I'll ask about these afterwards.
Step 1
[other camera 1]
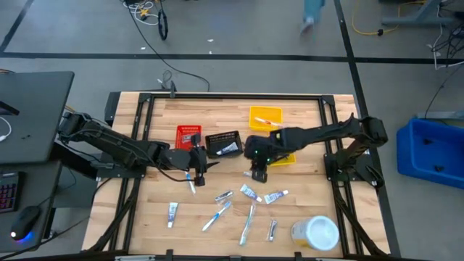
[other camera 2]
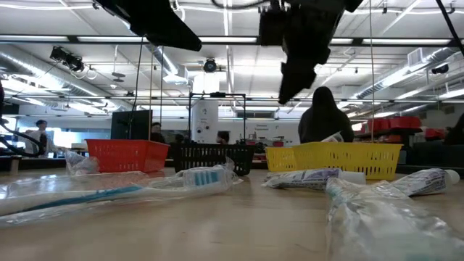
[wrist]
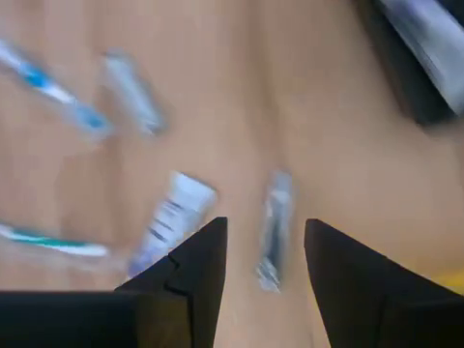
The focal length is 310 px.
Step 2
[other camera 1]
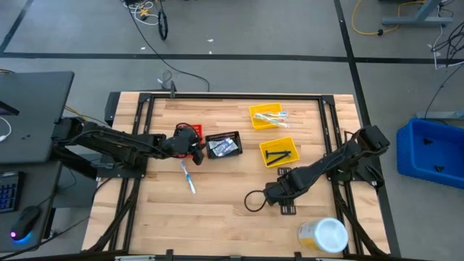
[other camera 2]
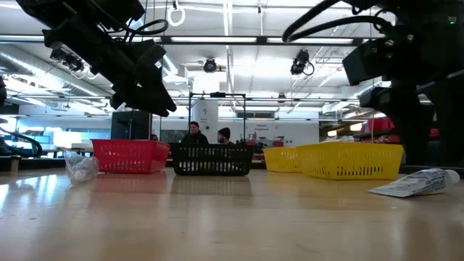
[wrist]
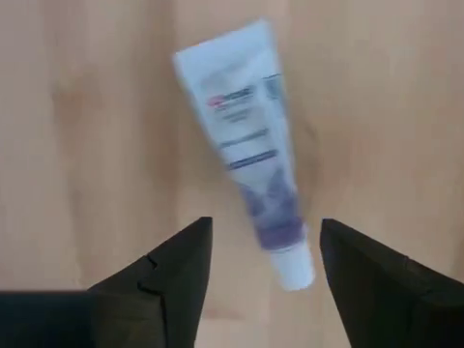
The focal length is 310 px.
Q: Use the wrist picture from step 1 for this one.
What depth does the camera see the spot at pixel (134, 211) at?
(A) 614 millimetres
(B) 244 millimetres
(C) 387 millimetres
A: B
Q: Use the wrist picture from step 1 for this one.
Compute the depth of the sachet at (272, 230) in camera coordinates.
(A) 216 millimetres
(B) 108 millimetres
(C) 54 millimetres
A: A
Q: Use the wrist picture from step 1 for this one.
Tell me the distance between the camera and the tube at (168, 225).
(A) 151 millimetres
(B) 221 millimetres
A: B
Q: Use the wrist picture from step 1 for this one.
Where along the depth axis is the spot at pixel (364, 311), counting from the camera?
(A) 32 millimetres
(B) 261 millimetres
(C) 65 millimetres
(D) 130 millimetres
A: C
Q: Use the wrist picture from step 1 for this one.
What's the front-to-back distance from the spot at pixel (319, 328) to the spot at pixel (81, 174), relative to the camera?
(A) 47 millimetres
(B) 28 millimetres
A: A
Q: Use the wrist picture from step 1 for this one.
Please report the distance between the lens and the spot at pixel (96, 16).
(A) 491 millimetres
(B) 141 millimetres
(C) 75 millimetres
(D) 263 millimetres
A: D
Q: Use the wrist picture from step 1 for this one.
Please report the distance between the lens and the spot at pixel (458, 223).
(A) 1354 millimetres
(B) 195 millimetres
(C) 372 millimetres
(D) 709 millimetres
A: B
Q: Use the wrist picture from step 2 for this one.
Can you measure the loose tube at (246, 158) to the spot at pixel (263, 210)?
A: 20 millimetres.
